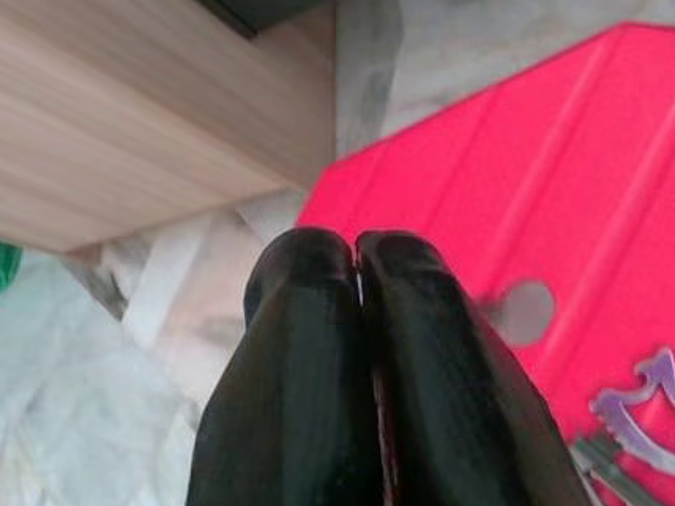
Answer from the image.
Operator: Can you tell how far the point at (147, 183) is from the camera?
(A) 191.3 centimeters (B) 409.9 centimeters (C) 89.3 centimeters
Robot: (C)
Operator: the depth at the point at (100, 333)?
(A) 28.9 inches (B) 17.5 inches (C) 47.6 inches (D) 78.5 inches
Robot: (C)
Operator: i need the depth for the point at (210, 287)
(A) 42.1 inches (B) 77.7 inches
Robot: (A)
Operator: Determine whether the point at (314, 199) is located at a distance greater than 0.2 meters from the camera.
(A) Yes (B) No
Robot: (A)
